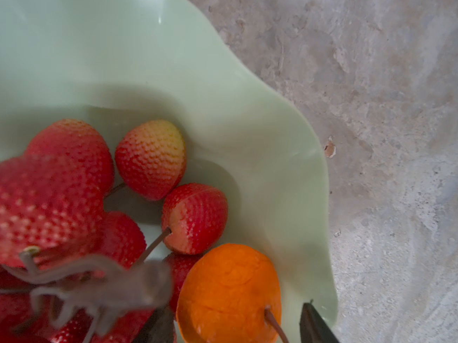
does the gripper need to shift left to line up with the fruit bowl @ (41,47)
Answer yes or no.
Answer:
yes
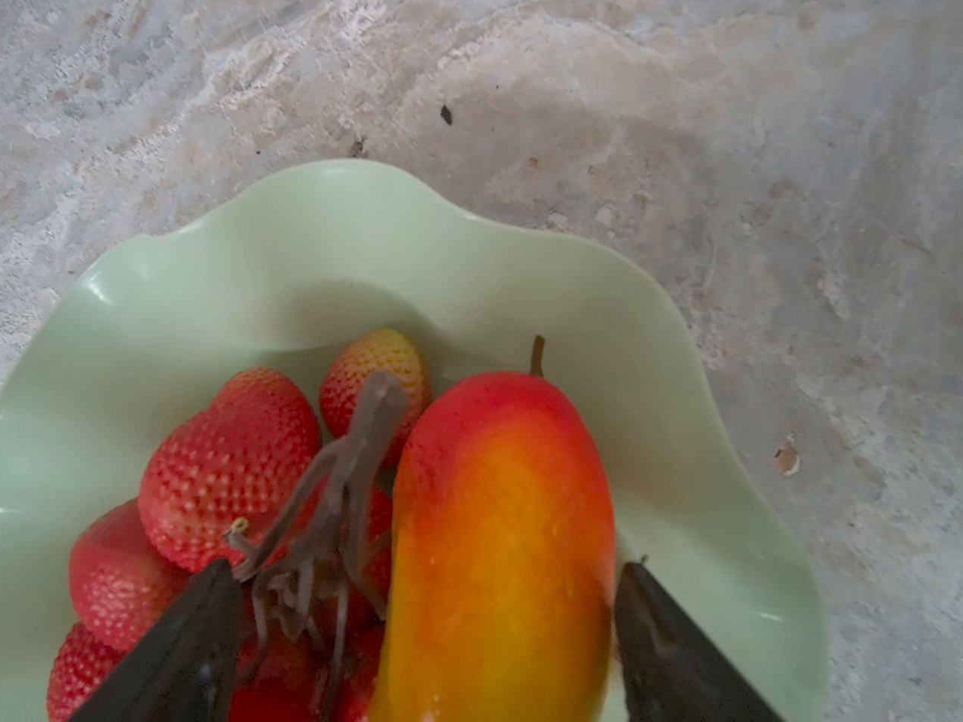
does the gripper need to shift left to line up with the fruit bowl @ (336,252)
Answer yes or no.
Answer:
yes
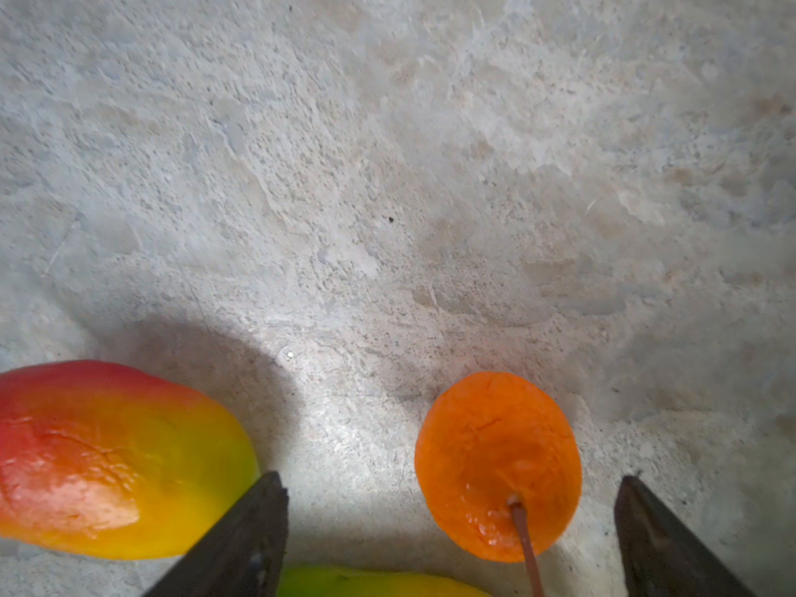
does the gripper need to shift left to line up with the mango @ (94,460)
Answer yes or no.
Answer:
yes
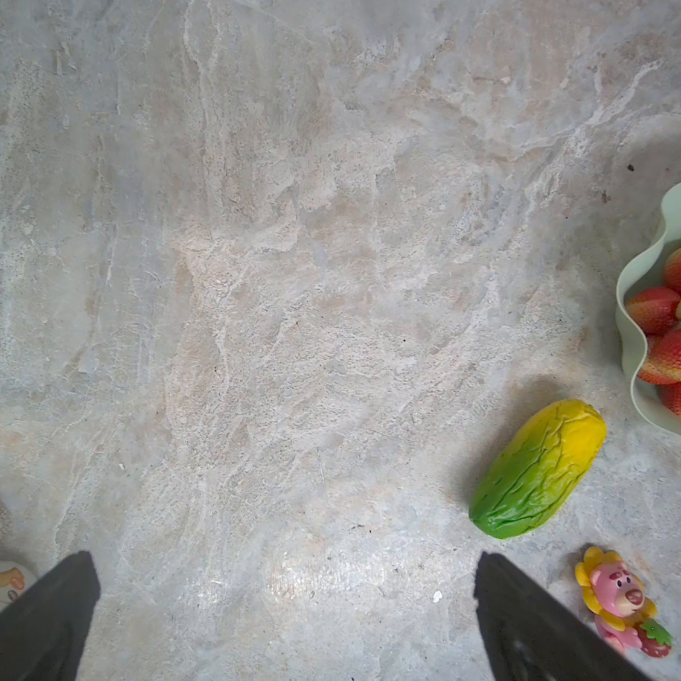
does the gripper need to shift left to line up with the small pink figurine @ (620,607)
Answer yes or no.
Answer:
no
